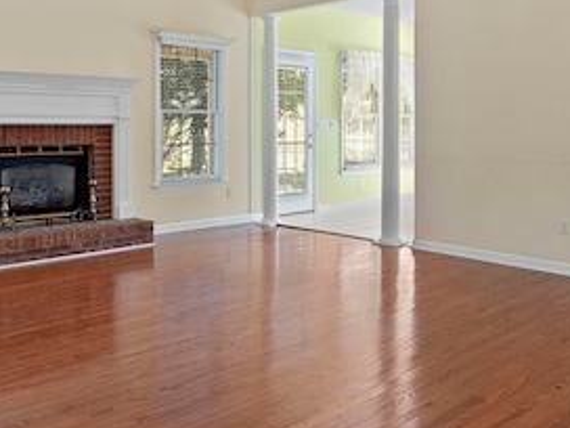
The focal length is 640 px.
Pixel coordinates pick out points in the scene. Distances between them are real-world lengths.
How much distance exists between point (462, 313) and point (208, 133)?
397 cm

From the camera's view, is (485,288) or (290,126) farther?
(290,126)

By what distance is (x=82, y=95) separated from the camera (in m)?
5.79

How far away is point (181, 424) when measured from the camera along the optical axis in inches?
102

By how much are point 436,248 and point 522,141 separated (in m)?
1.22

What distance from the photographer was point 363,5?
25.8ft

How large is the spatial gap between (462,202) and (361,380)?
2893 millimetres

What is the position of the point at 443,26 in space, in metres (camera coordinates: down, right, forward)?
(-1.65, 1.39, 5.37)

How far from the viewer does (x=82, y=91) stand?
578 cm

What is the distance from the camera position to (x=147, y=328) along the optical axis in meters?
3.72

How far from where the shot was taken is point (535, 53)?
15.9 feet

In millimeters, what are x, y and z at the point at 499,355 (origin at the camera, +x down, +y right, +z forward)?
(688, 1075, 3279)

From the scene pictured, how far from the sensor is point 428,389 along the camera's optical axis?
2.88 meters

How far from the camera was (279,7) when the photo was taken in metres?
6.80

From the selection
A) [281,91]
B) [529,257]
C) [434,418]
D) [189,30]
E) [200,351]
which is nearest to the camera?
[434,418]

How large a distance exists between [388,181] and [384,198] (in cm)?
20

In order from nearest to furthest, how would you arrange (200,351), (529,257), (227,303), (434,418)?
(434,418)
(200,351)
(227,303)
(529,257)

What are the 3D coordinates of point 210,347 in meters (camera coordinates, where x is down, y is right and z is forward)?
(0.67, -0.38, 3.41)

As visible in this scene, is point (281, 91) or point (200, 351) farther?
point (281, 91)

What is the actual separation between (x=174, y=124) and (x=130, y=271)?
7.30 feet

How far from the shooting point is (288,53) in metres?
7.84

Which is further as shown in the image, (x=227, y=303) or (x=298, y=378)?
(x=227, y=303)

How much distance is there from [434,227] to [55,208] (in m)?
3.46
